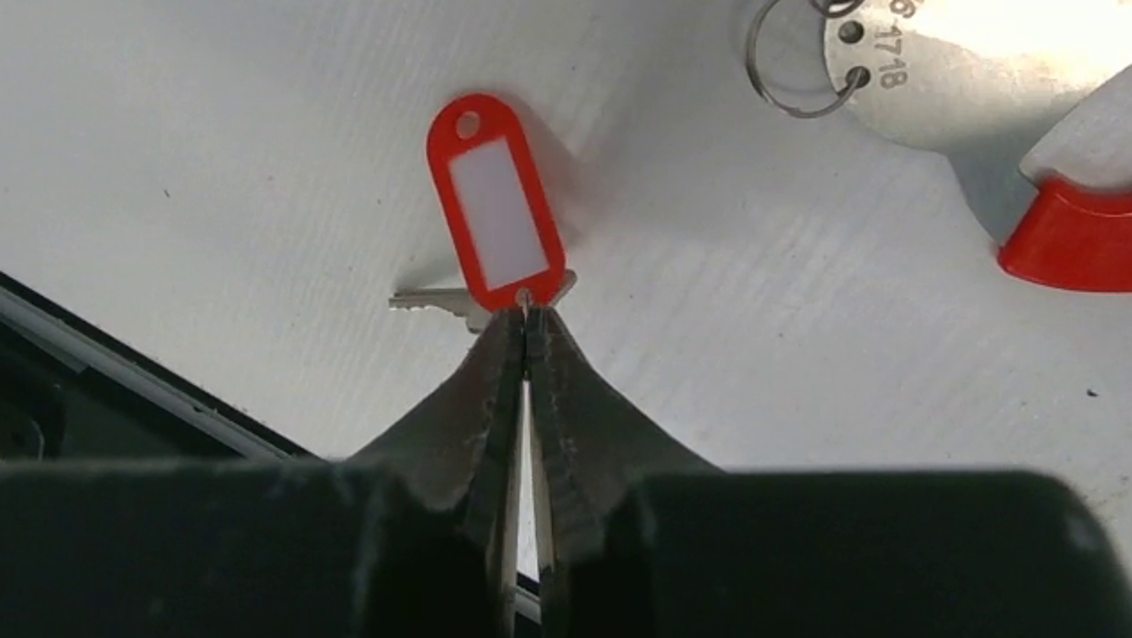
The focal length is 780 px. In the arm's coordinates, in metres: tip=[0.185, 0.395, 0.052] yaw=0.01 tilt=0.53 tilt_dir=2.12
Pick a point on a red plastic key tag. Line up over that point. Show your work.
Red plastic key tag: pixel (484, 174)
Going straight down, the gripper lands at: (552, 272)
Gap right in the picture ≈ -0.016 m
Gap up in the picture ≈ 0.019 m
Picture right, in the arm's axes = (cos(yaw), sin(yaw)) = (cos(0.01), sin(0.01)) = (1.000, 0.010)
Picture up, in the arm's axes = (-sin(yaw), cos(yaw)) = (-0.010, 1.000)
Move = gap right × picture right + gap up × picture up = -0.016 × (1.000, 0.010) + 0.019 × (-0.010, 1.000) = (-0.016, 0.019) m
New position = tip + move = (0.185, 0.395) + (-0.016, 0.019) = (0.169, 0.414) m
Distance to move = √((-0.016)² + 0.019²) = 0.025 m
Lined up already (within 0.02 m)? 0.025 ≥ 0.02, so no
